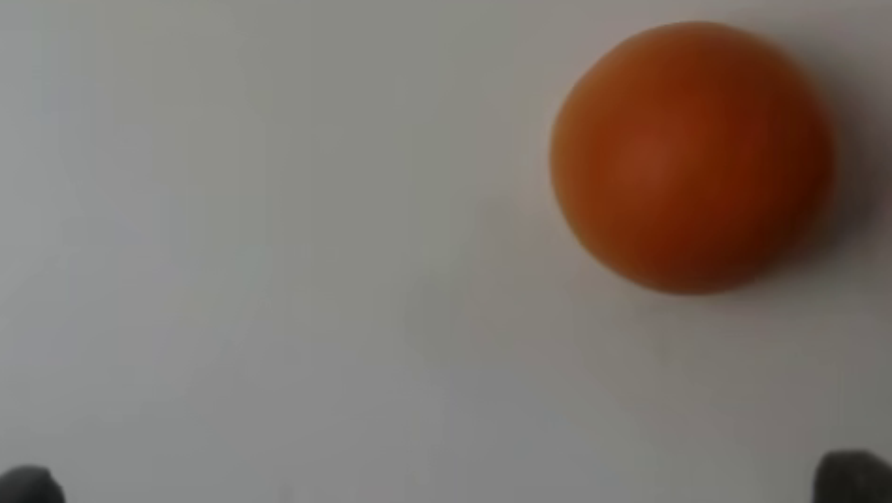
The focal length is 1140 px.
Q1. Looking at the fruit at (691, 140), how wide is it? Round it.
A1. My estimate is 7cm.

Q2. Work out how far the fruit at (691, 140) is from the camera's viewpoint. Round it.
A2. Roughly 26cm from the viewpoint.

